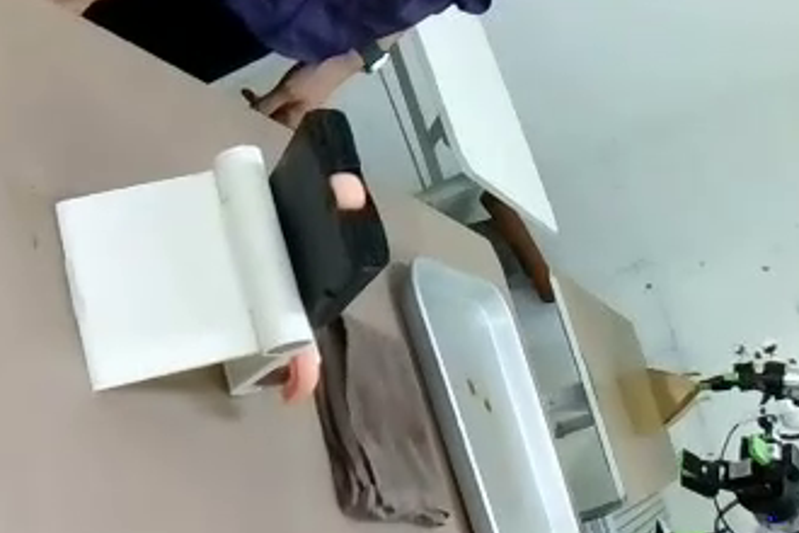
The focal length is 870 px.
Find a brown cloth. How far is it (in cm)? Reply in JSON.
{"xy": [376, 417], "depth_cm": 68.3}
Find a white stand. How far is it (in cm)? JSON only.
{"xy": [182, 279], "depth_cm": 43.4}
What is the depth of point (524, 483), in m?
1.013
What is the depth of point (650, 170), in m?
4.276
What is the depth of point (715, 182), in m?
4.110
